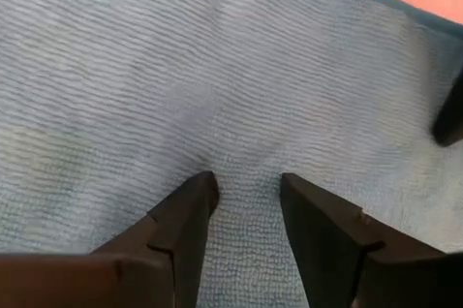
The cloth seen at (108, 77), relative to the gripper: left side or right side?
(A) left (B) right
A
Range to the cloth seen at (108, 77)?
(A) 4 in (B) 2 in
A
